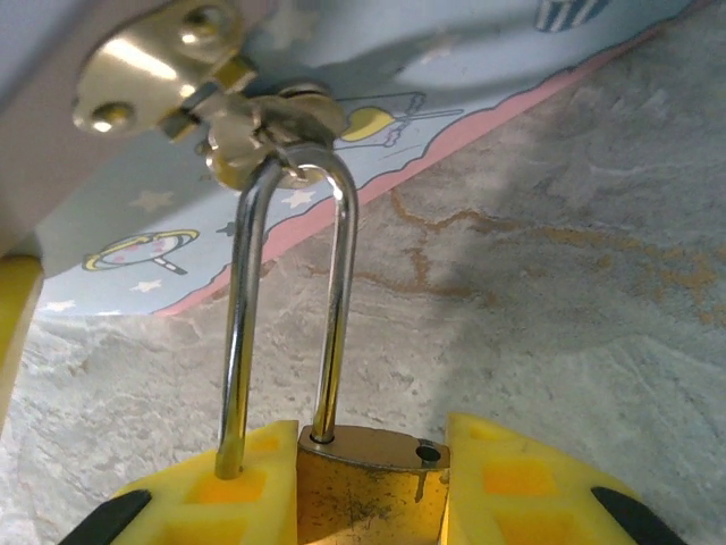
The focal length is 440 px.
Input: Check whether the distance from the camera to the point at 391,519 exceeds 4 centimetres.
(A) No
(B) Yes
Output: B
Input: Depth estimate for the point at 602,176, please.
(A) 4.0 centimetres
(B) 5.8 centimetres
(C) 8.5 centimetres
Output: C
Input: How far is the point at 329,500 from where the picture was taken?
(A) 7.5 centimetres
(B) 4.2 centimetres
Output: A
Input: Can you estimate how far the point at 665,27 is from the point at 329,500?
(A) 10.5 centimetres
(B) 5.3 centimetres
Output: A
